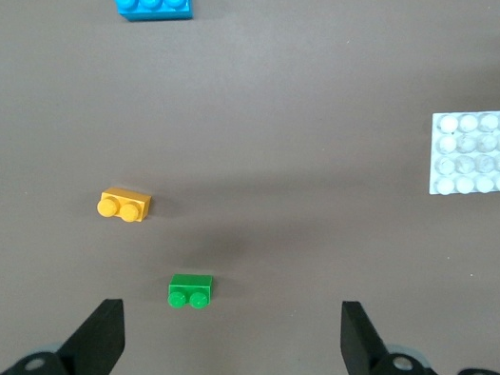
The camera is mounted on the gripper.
Operator: If this image were projected onto a see-through screen, is the blue brick at x=150, y=3 on the right or left for viewers behind the screen?
Robot: right
Operator: If the yellow block at x=120, y=203 were pushed a little toward the right edge of the frame, would it get farther from the centre?
Robot: no
